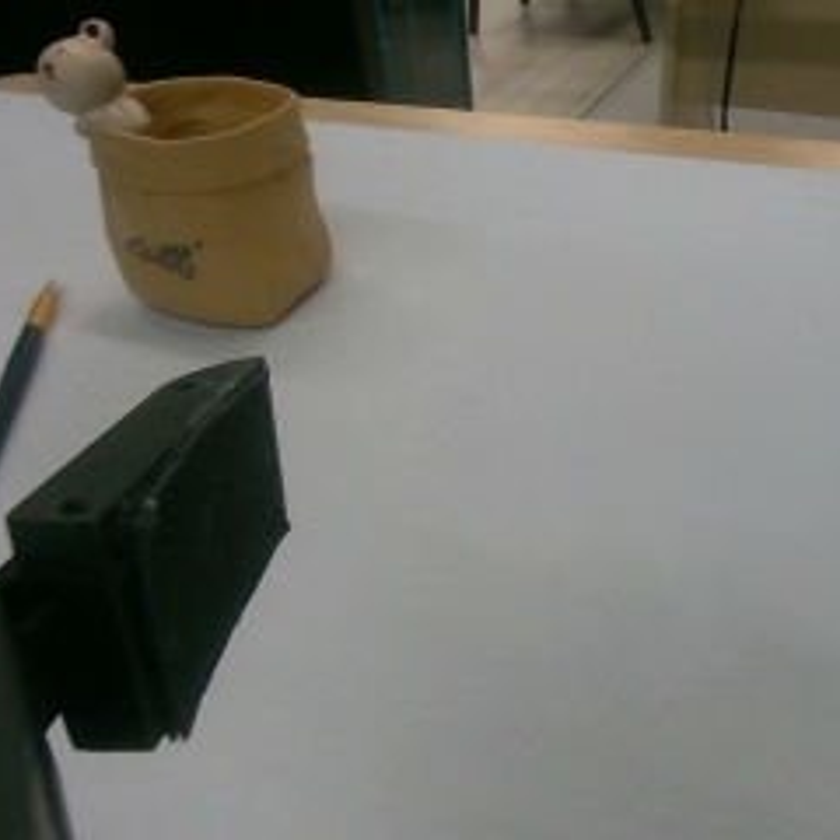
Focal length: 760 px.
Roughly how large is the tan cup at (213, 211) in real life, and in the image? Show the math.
Physical size ≈ 10.3 cm
Edge pixels: (188, 79), (235, 323)
Apparent size = √((235 - 188)² + (323 - 79)²) = 248 px
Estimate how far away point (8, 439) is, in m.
0.257
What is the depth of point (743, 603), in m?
0.193
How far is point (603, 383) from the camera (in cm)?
26.6
